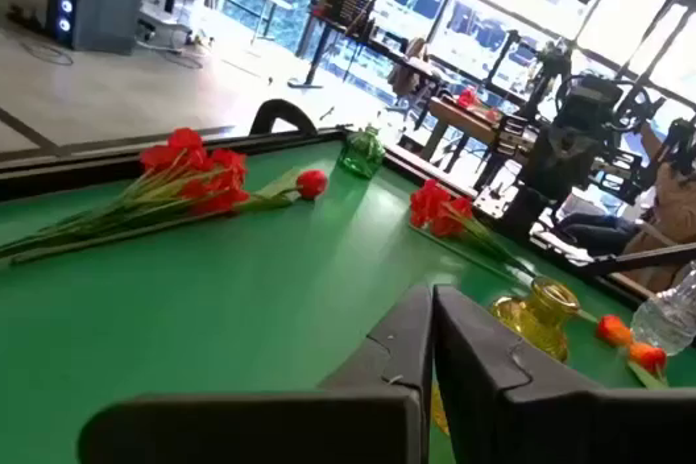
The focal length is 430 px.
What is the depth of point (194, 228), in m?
0.383
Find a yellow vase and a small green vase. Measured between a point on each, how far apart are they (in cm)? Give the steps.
Yellow vase: at (535, 317), depth ≈ 23.6 cm
Small green vase: at (363, 153), depth ≈ 67.0 cm
Difference in the image plane ≈ 21.0 cm
Depth difference = 67.0 - 23.6 = 43.4 cm
Straight-line distance = sqrt(difference in the image plane^2 + depth difference^2) = sqrt(21.0^2 + 43.4^2) = 48.2 cm
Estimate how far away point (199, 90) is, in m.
3.238
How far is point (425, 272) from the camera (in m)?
0.509
